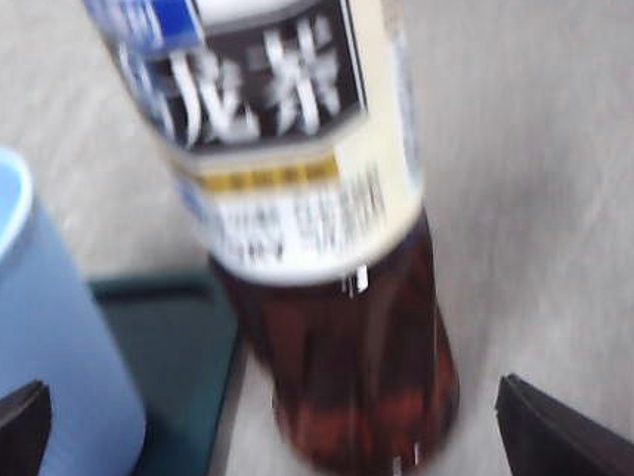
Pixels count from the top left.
Measured from the camera, the closer of the spot at (452, 139) and the spot at (225, 444) is the spot at (225, 444).
In camera coordinates, the spot at (265, 204) has a depth of 135 millimetres.
The distance from the camera to the spot at (486, 86) is 356 millimetres.
From the viewpoint, the spot at (64, 92) is farther than the spot at (166, 272) by approximately 156 millimetres.
